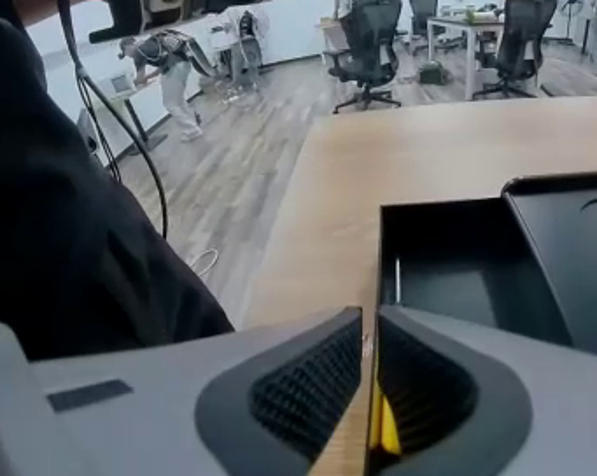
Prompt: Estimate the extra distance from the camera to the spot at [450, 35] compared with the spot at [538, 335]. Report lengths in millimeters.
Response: 3073

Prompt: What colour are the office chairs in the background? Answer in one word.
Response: Black

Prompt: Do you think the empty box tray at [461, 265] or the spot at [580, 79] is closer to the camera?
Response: empty box tray at [461, 265]

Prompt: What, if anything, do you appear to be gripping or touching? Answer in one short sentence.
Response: Your gripper's fingers are on either side of the edge of a black box, though it isn't clear whether they are touching it.

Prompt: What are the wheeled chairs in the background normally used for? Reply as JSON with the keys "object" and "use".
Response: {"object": "wheeled chair", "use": "sitting at a desk or table"}

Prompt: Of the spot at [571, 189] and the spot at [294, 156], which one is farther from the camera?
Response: spot at [294, 156]

